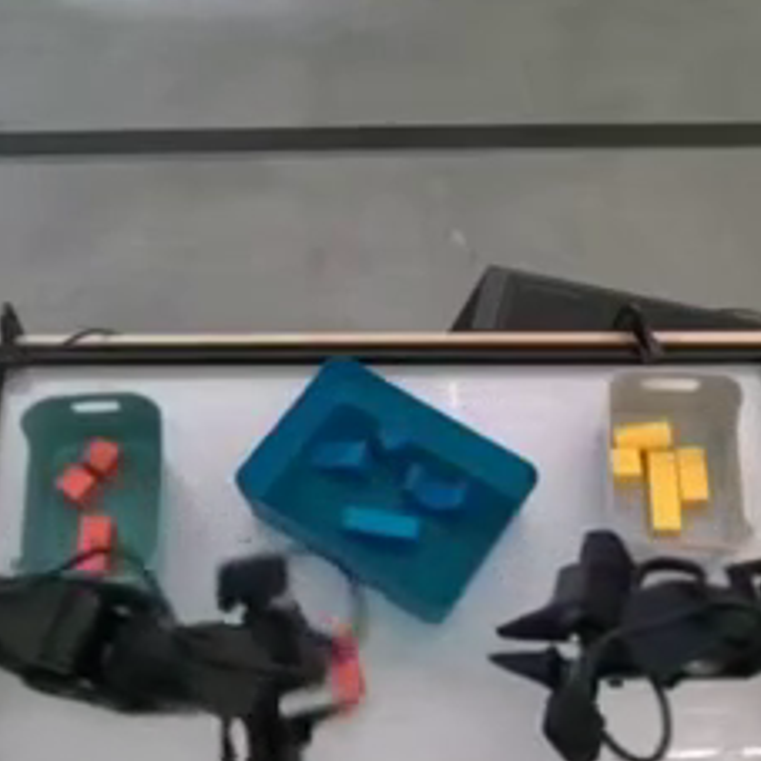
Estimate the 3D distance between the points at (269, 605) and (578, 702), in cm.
23.5
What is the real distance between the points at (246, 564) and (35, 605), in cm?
18.2
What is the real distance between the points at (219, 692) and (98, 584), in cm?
12.1
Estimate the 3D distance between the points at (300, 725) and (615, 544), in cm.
28.9
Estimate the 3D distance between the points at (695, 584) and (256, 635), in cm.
30.7
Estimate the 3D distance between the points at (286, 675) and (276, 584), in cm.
9.5
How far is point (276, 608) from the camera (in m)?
0.766
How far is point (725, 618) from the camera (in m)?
0.692
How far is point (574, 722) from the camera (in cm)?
77.0
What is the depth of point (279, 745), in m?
0.785
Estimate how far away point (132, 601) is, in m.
0.733
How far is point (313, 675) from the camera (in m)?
0.759
